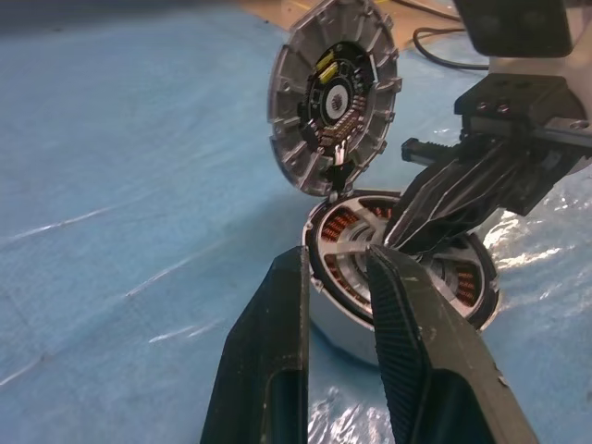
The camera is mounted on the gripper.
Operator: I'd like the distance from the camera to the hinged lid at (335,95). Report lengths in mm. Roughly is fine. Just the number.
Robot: 176
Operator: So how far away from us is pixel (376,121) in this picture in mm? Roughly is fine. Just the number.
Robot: 203
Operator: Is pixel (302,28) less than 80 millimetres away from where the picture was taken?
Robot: no
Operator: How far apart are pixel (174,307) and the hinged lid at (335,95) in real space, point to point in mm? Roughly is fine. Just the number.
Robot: 127
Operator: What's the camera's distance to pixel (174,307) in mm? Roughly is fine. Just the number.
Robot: 171
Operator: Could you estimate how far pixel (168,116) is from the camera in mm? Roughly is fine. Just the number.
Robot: 292
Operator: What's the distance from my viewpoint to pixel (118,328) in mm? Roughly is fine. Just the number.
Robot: 160
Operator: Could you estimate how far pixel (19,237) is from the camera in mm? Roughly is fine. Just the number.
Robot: 189
